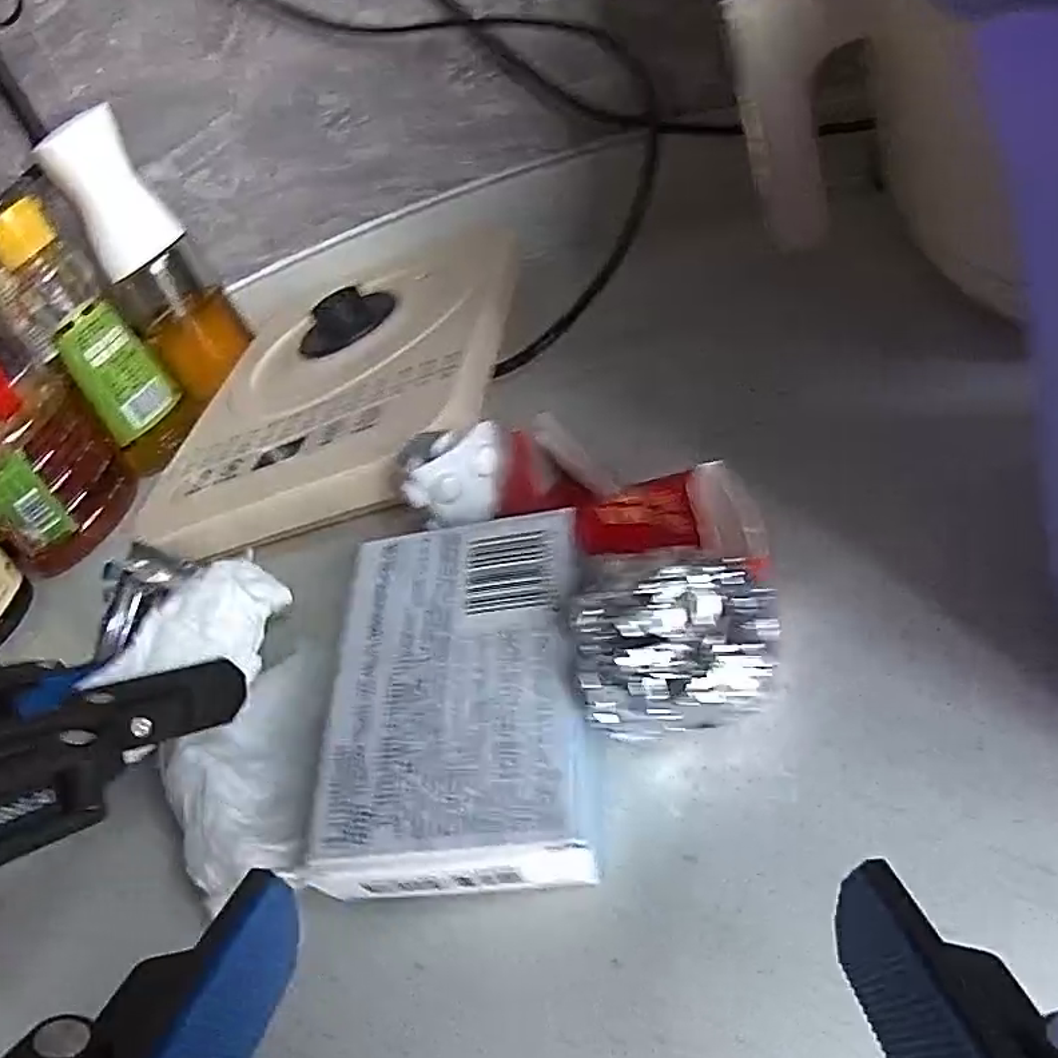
The white box at [456, 762] has a width of 60 mm.
Seen from the camera, the white box at [456, 762] lies at a depth of 180 mm.
